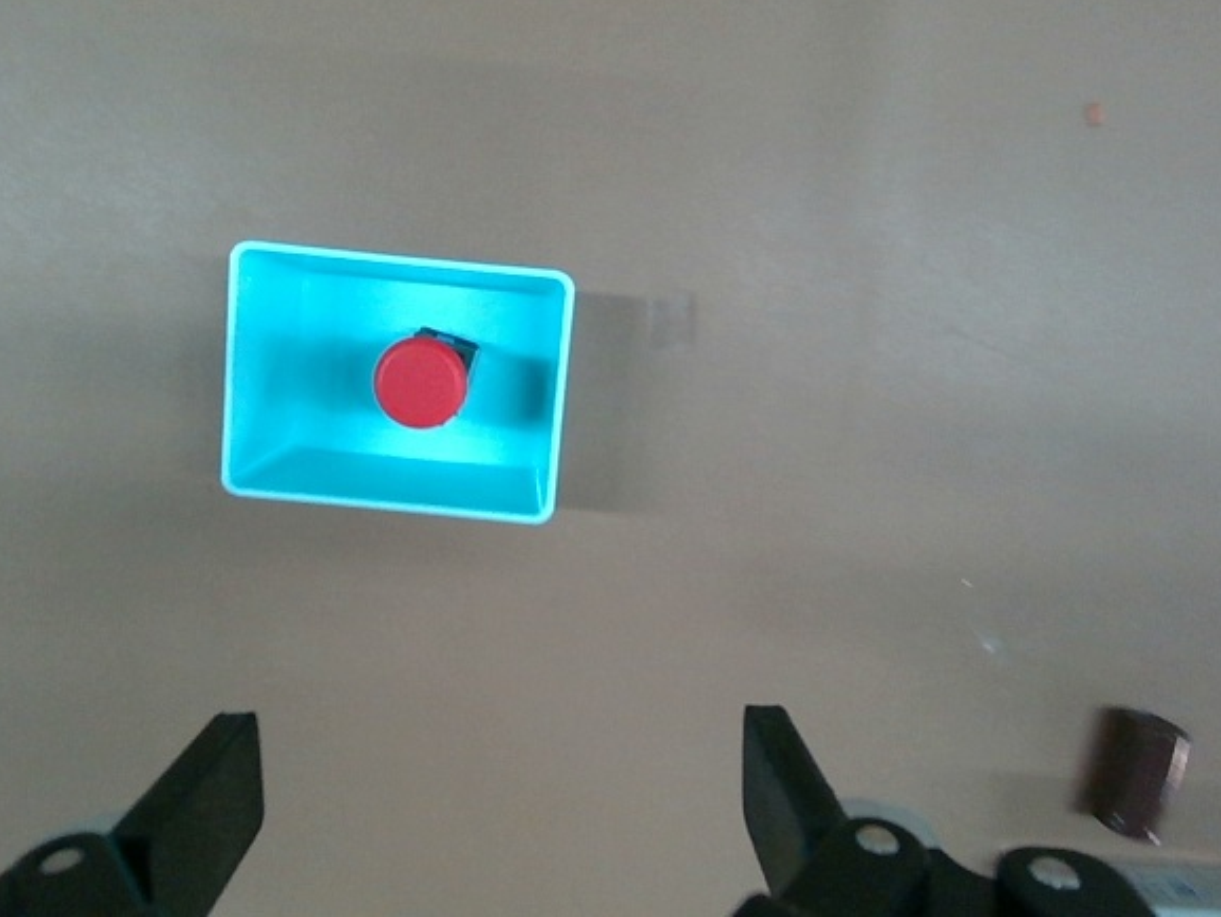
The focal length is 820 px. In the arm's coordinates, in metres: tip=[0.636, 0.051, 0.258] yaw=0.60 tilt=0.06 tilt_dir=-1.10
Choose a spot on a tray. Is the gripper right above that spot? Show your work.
Tray: pixel (275, 358)
Going straight down, the gripper lands at: (538, 494)
Offset right in the picture ≈ -0.122 m
Offset up in the picture ≈ 0.061 m
Picture right, in the arm's axes = (cos(yaw), sin(yaw)) = (cos(0.60), sin(0.60)) = (0.825, 0.565)
Picture up, in the arm's axes = (-sin(yaw), cos(yaw)) = (-0.565, 0.825)
Move = offset right × picture right + offset up × picture up = -0.122 × (0.825, 0.565) + 0.061 × (-0.565, 0.825) = (-0.135, -0.019) m
Target = tip + move = (0.636, 0.051) + (-0.135, -0.019) = (0.501, 0.032) m
Length of the move = √((-0.135)² + (-0.019)²) = 0.136 m
Lined up (within 0.02 m)? 0.136 ≥ 0.02, so no
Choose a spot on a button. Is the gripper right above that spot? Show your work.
Button: pixel (425, 385)
Going straight down, the gripper lands at: (538, 494)
Offset right in the picture ≈ -0.043 m
Offset up in the picture ≈ 0.052 m
Picture right, in the arm's axes = (cos(yaw), sin(yaw)) = (cos(0.60), sin(0.60)) = (0.825, 0.565)
Picture up, in the arm's axes = (-sin(yaw), cos(yaw)) = (-0.565, 0.825)
Move = offset right × picture right + offset up × picture up = -0.043 × (0.825, 0.565) + 0.052 × (-0.565, 0.825) = (-0.065, 0.019) m
Target = tip + move = (0.636, 0.051) + (-0.065, 0.019) = (0.571, 0.070) m
Length of the move = √((-0.065)² + 0.019²) = 0.068 m
Lined up (within 0.02 m)? 0.068 ≥ 0.02, so no
